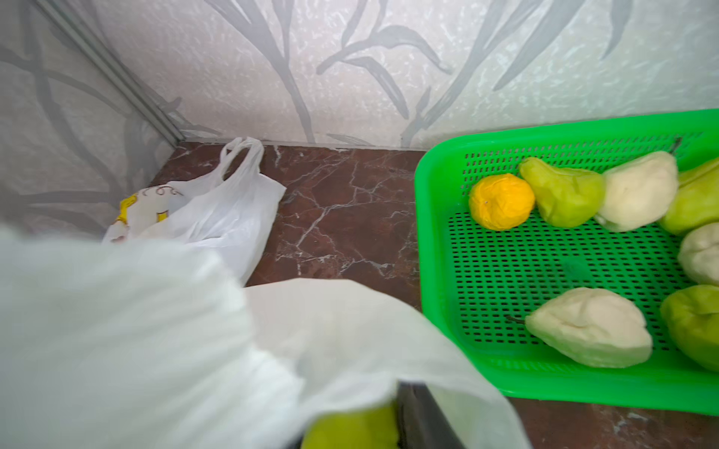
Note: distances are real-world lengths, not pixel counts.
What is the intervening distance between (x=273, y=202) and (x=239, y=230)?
0.068 metres

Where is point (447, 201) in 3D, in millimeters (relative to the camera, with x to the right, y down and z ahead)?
(139, -34, 365)

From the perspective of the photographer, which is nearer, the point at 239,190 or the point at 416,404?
the point at 416,404

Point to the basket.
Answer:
(435,232)

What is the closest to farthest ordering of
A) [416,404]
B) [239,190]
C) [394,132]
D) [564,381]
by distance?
[416,404] < [564,381] < [239,190] < [394,132]

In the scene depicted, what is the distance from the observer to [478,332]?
11.72 inches

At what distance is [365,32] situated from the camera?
0.360 meters

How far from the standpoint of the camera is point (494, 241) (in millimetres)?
344

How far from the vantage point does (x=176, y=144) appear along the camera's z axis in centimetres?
66.2

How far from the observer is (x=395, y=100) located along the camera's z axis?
0.429 meters

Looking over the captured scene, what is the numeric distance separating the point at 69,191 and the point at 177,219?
28.4 cm

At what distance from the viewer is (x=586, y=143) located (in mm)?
298

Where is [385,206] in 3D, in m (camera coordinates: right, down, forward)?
(0.056, -0.030, 0.416)

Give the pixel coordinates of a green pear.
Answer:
(349,428)

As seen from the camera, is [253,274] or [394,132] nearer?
[253,274]

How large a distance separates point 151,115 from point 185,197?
0.306 m

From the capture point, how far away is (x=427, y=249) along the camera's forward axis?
0.860 feet

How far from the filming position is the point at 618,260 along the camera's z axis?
11.91 inches

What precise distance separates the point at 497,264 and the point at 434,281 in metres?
0.138
